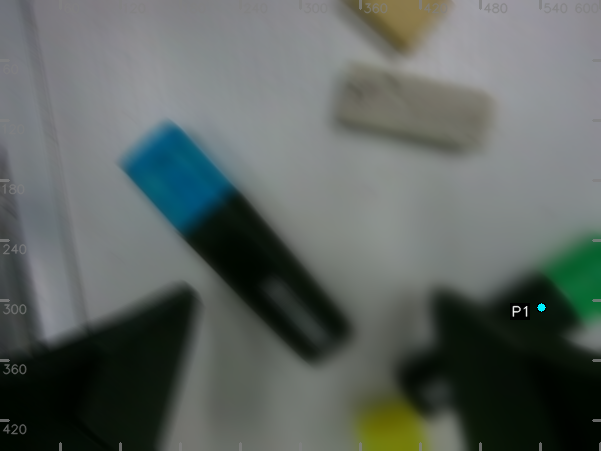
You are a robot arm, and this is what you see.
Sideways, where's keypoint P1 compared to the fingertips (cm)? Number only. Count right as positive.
+8.8
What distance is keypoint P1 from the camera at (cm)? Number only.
15.0
